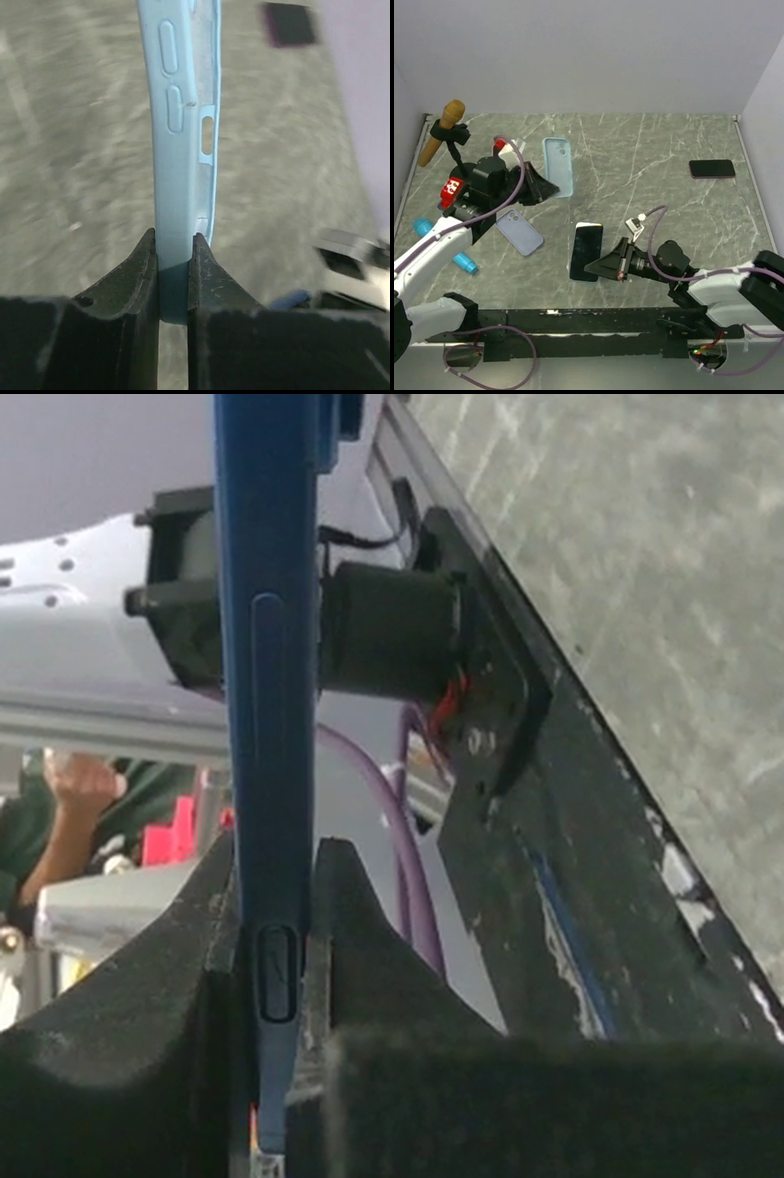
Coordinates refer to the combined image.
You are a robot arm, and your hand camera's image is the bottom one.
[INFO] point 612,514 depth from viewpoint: 360 mm
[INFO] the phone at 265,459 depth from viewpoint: 72 mm
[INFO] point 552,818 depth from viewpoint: 374 mm
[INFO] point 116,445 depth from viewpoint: 670 mm
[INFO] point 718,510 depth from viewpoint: 295 mm
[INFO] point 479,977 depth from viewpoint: 424 mm
